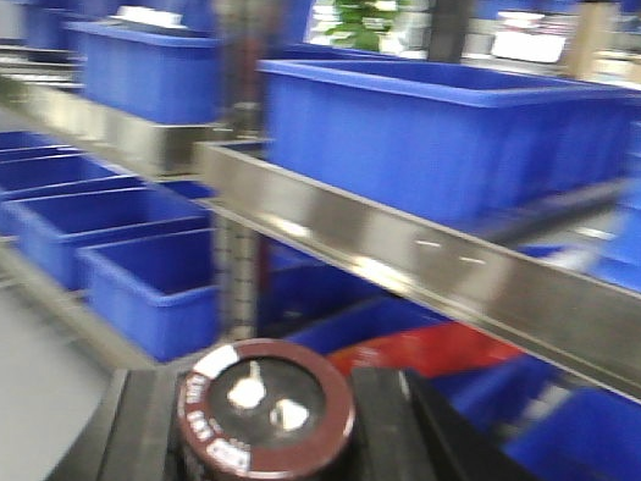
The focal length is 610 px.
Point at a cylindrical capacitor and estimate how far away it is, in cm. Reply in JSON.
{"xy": [265, 409], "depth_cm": 10.5}
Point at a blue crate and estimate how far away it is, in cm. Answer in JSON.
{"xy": [143, 267], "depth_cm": 166.3}
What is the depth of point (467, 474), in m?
0.082
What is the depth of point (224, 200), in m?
1.007
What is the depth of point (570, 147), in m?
0.820
